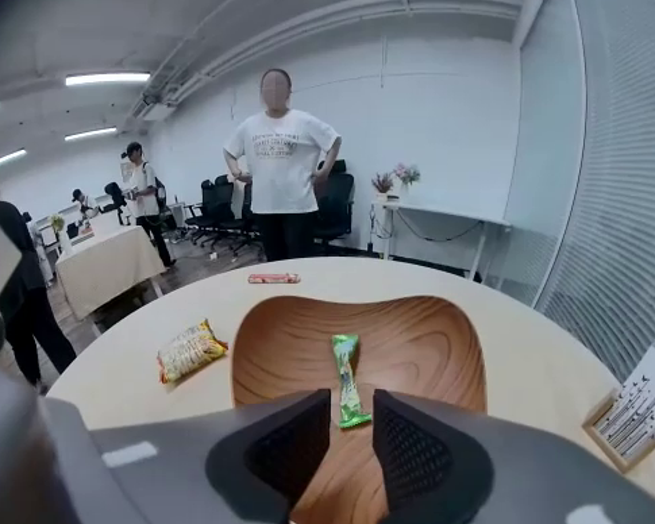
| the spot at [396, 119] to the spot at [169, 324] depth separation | 1.54 m |
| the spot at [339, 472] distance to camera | 0.12 m |
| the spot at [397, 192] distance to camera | 1.77 m |
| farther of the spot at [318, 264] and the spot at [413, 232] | the spot at [413, 232] |
